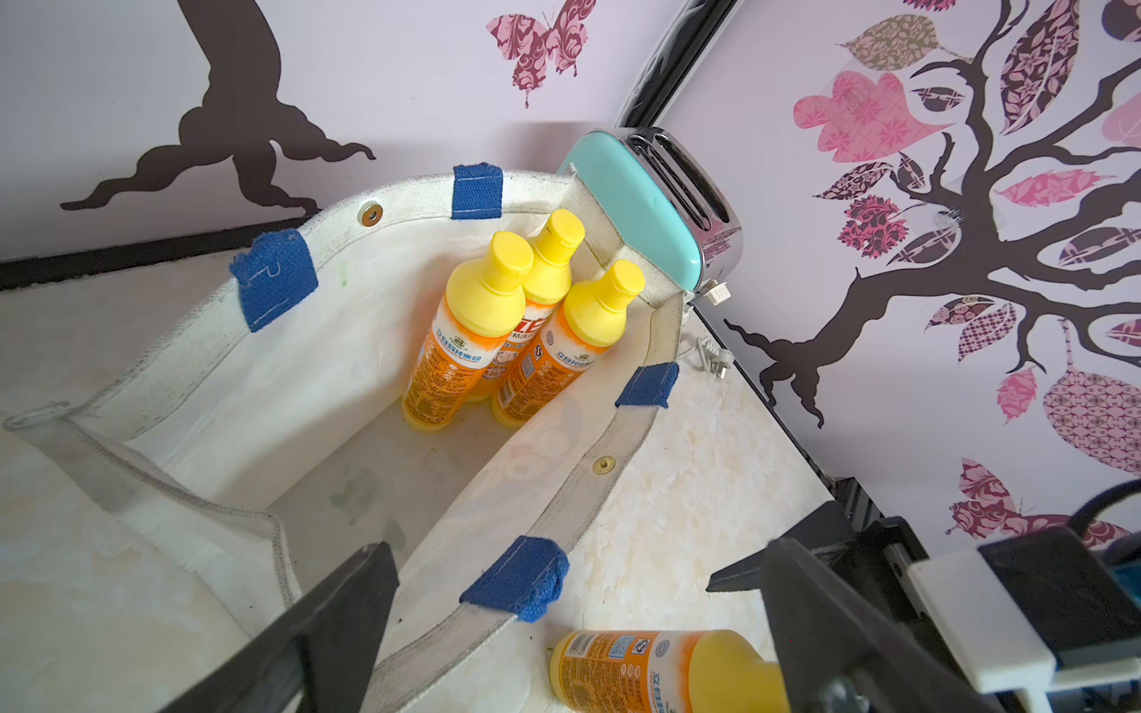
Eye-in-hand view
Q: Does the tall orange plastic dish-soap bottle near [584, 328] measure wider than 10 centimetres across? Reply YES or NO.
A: NO
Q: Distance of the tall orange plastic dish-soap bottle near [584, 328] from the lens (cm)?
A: 30 centimetres
